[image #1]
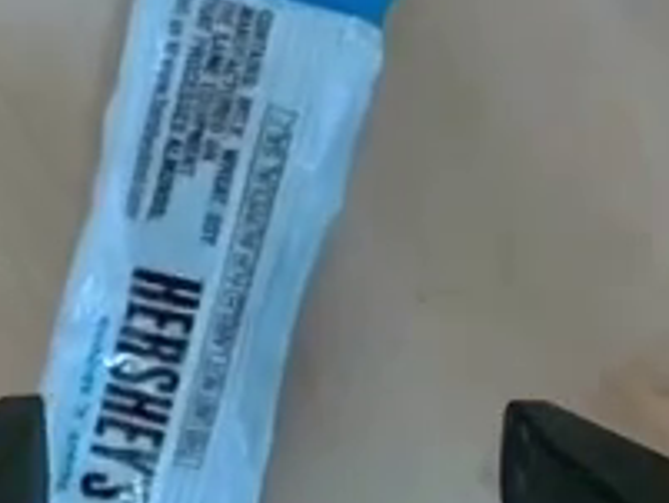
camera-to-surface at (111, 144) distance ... 4.8 inches
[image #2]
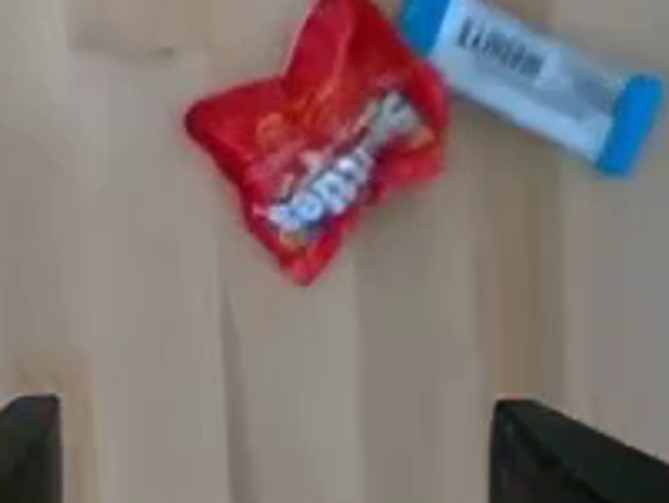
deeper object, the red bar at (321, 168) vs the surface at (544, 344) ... the surface at (544, 344)
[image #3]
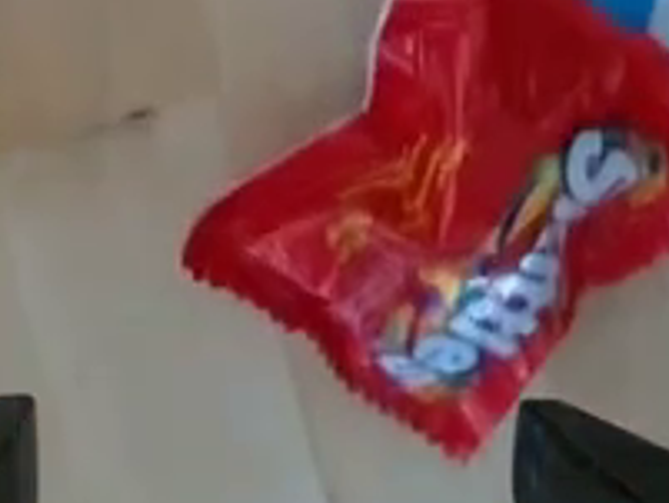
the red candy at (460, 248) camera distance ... 6.7 inches
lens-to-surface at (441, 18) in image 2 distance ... 13.9 inches
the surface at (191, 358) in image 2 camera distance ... 13.7 inches
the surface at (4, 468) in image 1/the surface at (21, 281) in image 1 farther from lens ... the surface at (21, 281) in image 1
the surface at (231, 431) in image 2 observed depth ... 14.0 inches
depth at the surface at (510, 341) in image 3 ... 7.2 inches
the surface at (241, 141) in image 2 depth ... 13.0 inches
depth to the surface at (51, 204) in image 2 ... 12.8 inches
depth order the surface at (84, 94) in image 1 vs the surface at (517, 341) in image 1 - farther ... the surface at (517, 341) in image 1
